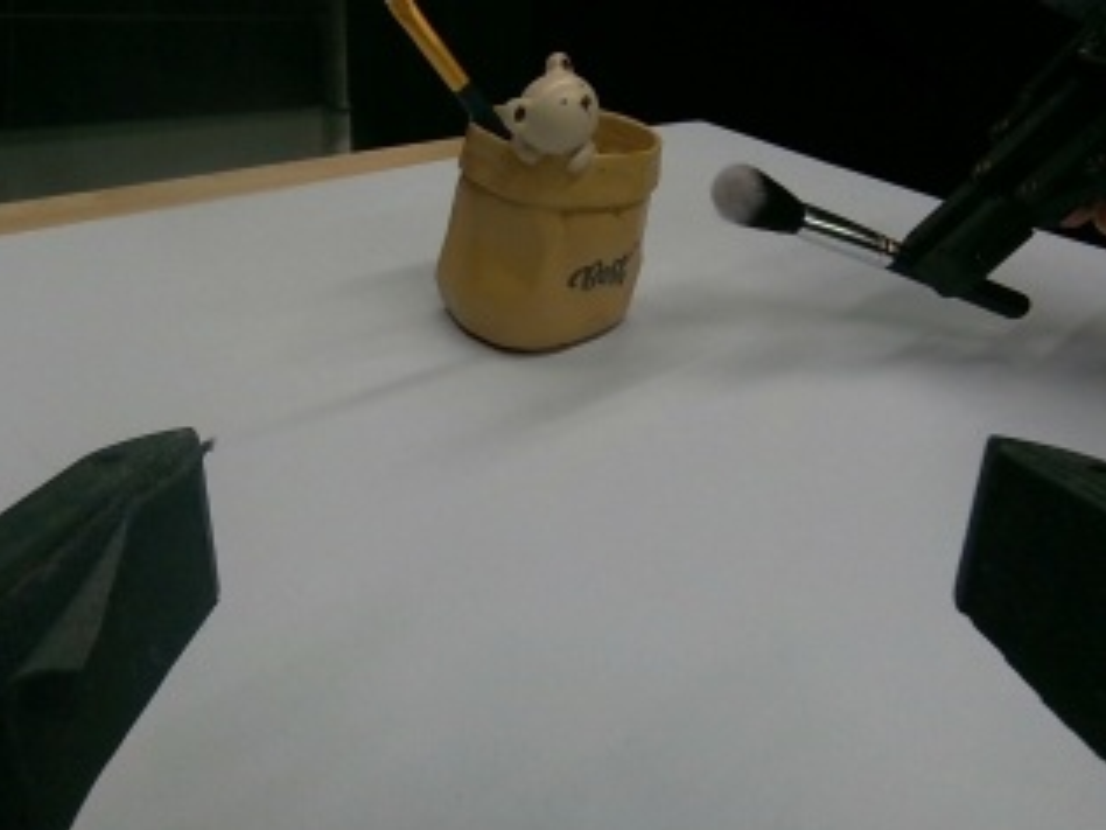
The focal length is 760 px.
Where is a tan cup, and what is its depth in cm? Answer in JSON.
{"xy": [540, 253], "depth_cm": 27.7}
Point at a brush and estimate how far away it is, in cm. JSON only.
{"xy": [474, 113], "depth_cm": 27.1}
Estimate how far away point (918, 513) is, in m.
0.246
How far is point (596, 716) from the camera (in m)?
0.173
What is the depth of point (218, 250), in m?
0.355
